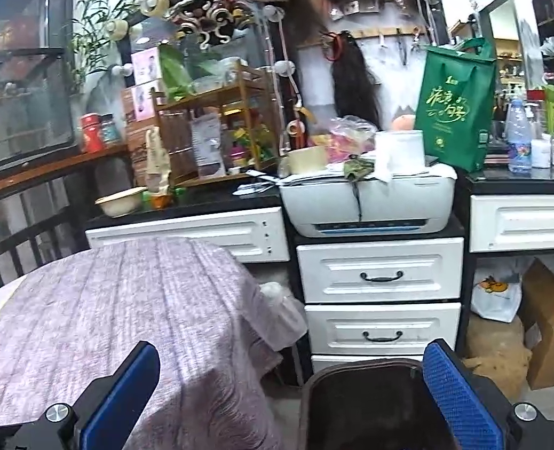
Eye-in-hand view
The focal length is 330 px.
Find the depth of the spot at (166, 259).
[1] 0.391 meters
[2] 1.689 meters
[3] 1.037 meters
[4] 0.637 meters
4
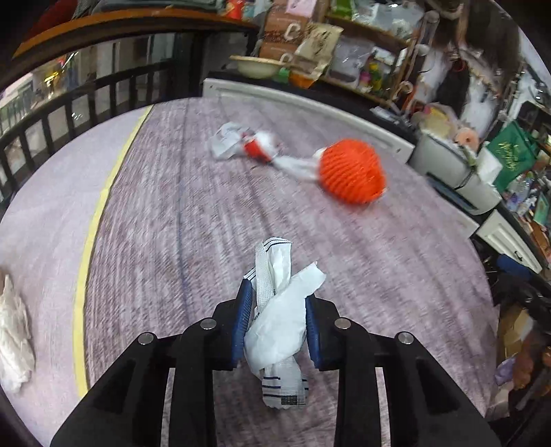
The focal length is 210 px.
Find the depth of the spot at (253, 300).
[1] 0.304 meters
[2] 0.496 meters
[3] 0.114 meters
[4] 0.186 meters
3
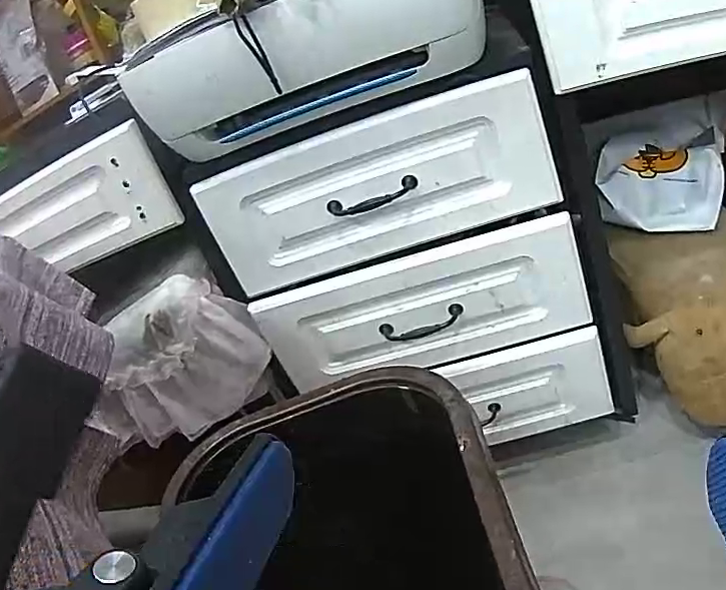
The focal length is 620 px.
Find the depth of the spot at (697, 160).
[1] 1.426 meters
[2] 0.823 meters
2
